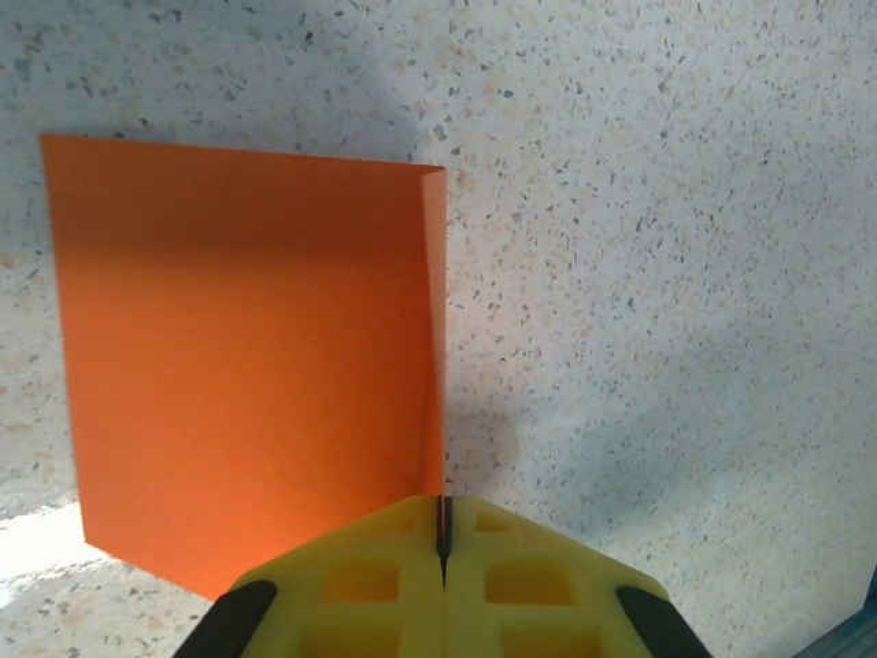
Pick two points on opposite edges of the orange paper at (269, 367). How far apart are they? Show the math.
True size ≈ 9.9 cm
Edges: (66, 365), (442, 369)
Size in pixels = √((442 − 66)² + (369 − 365)²) = 376 px
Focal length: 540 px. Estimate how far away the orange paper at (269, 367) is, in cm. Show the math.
Depth = focal length × true size / size in pixels = 540 × 9.9 / 376 = 14.2 cm
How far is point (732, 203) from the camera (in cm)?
24.3
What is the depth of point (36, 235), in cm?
11.7
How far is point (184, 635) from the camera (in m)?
0.157
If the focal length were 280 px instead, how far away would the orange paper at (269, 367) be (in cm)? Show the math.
Depth = focal length × true size / size in pixels = 280 × 9.9 / 376 = 7.4 cm
